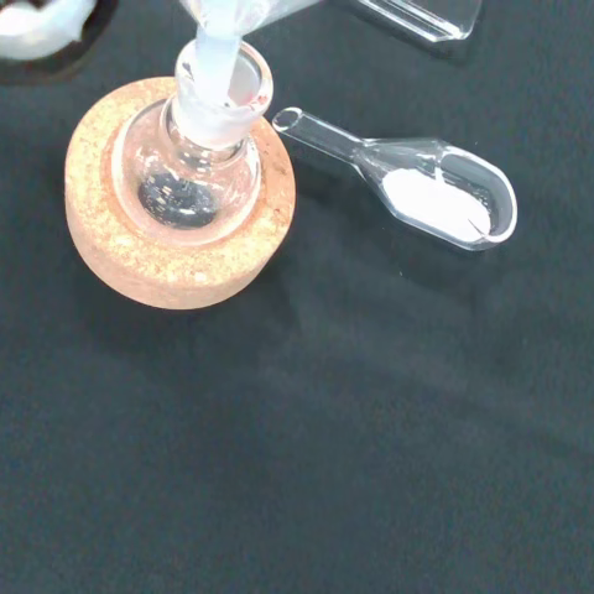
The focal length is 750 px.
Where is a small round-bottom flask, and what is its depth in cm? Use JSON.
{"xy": [186, 170], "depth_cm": 23.6}
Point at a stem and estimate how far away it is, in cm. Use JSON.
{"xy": [296, 124], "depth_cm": 29.9}
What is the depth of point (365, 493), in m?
0.276
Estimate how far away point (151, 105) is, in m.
0.247
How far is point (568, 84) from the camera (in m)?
0.366
